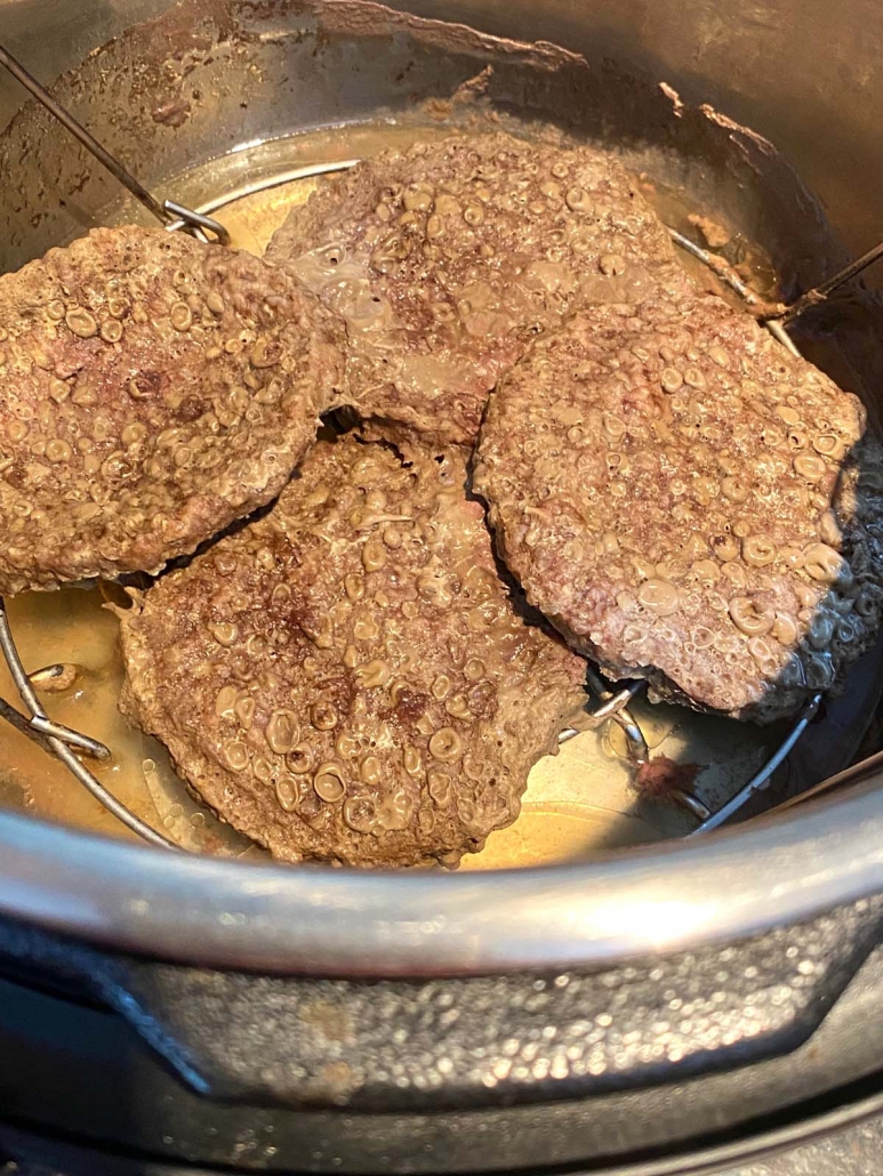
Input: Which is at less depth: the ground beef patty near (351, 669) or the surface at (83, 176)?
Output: the ground beef patty near (351, 669)
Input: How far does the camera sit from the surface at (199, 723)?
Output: 26.8 cm
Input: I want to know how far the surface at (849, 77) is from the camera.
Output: 32.4 cm
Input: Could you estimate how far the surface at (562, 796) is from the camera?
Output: 31.1 cm
